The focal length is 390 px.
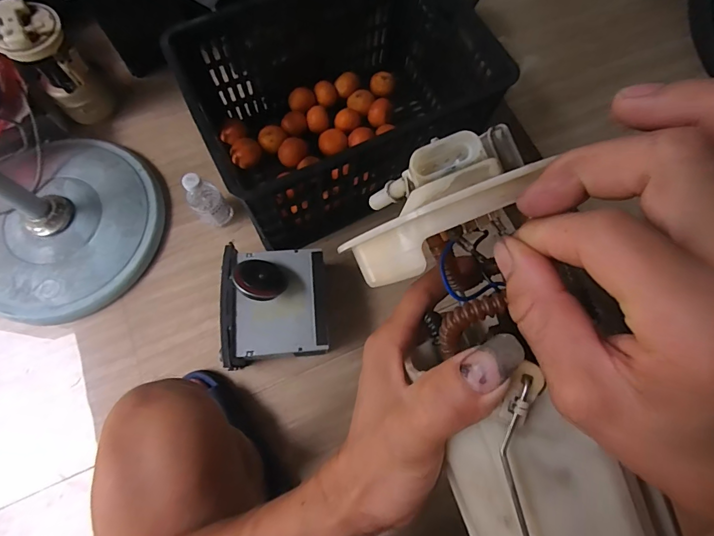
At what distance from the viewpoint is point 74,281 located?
73.8 cm

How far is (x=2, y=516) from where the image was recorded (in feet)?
2.158

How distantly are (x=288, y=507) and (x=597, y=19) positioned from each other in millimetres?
1265

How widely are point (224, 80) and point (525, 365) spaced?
765 millimetres

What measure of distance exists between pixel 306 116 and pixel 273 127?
0.072 metres

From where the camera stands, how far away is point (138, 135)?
83.9cm

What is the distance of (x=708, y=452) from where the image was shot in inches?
4.62

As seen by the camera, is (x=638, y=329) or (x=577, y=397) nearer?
(x=638, y=329)

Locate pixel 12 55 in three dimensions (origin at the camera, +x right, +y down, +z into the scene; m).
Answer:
(-0.600, -0.371, 0.654)

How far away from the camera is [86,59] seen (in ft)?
2.687

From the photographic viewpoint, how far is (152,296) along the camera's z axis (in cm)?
76.3

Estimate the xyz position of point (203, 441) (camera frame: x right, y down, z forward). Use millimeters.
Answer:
(-111, 123, 288)

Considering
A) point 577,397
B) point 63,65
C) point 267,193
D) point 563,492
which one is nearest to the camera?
point 577,397

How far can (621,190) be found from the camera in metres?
0.129

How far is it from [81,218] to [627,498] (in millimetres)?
893

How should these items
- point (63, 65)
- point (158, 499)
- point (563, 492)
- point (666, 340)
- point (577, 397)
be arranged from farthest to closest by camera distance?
1. point (63, 65)
2. point (158, 499)
3. point (563, 492)
4. point (577, 397)
5. point (666, 340)

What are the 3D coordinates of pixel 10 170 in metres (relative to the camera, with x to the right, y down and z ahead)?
(-0.694, -0.197, 0.766)

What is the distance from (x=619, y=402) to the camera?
0.129 m

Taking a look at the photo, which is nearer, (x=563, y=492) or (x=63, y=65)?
(x=563, y=492)

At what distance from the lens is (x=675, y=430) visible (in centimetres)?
11.9

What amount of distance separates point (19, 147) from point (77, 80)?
0.586 ft

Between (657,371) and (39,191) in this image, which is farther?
(39,191)

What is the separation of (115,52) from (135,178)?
1.059 feet
